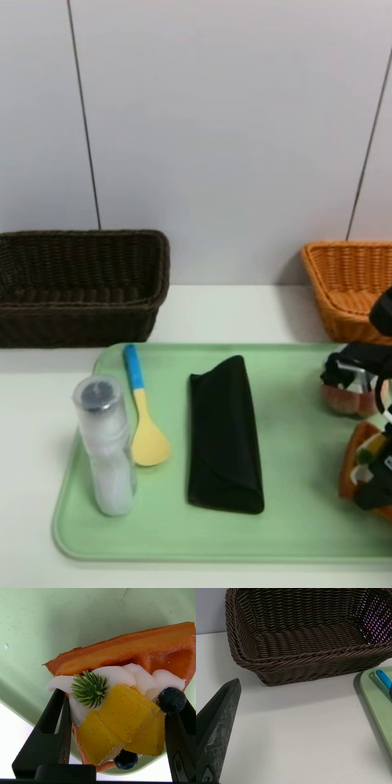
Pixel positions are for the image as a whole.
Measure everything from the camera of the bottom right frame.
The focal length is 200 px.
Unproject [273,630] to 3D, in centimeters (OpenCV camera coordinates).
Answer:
(-4.2, -11.8, 43.5)

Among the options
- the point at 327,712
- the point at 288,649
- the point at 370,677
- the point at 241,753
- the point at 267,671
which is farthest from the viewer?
the point at 288,649

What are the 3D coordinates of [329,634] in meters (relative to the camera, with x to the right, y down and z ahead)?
(0.076, -0.110, 0.432)

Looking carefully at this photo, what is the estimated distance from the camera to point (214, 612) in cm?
41.3

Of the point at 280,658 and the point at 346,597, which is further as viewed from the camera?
the point at 346,597

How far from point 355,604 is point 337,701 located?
22.3cm

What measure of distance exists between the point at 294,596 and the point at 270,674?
179 mm

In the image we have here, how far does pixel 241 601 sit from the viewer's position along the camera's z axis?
14.56 inches

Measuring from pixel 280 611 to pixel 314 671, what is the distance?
155mm

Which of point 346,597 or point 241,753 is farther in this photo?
point 346,597

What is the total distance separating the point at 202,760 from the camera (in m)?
0.07

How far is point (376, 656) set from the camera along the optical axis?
0.32 meters

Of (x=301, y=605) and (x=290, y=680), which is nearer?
(x=290, y=680)

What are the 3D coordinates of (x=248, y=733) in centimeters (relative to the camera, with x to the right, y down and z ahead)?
(-7.1, 7.4, 31.4)

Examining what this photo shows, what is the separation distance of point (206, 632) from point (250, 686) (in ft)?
0.59

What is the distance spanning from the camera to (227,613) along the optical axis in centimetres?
32.2

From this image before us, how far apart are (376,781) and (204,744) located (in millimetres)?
273

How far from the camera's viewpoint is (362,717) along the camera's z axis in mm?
332

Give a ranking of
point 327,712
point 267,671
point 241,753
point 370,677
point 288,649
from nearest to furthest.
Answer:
point 267,671 < point 241,753 < point 327,712 < point 370,677 < point 288,649

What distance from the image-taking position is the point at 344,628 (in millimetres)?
440

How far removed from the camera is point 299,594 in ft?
1.29

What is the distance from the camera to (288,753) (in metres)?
0.30

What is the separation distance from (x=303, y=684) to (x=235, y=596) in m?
0.20
